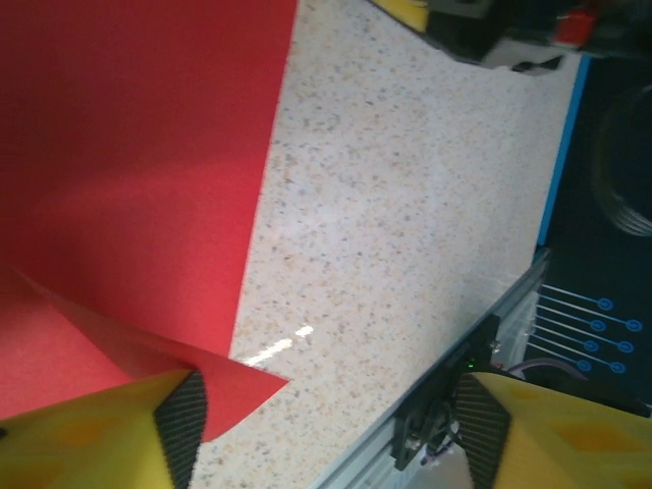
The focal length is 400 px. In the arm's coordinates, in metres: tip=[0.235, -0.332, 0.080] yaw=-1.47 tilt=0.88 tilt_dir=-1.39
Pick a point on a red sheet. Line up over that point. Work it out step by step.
Red sheet: at (139, 102)
Spot straight below the gripper: (175, 293)
Error right in the picture ≈ -0.002 m
Error up in the picture ≈ 0.062 m
Picture right, in the arm's axes = (cos(yaw), sin(yaw)) = (cos(-1.47), sin(-1.47)) = (0.101, -0.995)
Picture up, in the arm's axes = (-sin(yaw), cos(yaw)) = (0.995, 0.101)
Move = error right × picture right + error up × picture up = -0.002 × (0.101, -0.995) + 0.062 × (0.995, 0.101) = (0.061, 0.008) m
Goal = tip + move = (0.235, -0.332) + (0.061, 0.008) = (0.296, -0.324) m
Distance to move = √(0.061² + 0.008²) = 0.062 m
Lined up already (within 0.02 m)? 0.062 ≥ 0.02, so no
